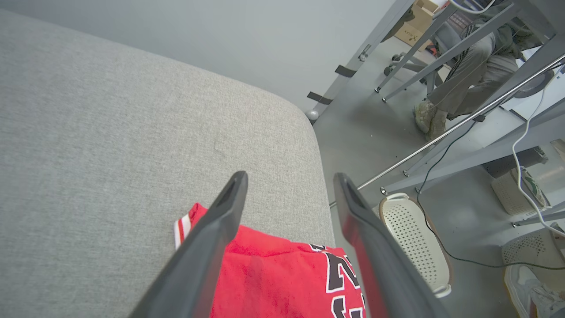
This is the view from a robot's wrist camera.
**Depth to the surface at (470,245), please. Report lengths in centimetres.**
approximately 110.4 centimetres

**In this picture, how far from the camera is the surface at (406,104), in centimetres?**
approximately 161.2 centimetres

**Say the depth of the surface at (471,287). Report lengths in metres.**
approximately 0.964 metres

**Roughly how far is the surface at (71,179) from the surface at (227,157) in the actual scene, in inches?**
approximately 5.9 inches

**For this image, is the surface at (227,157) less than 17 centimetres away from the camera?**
no

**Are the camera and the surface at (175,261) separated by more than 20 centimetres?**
no

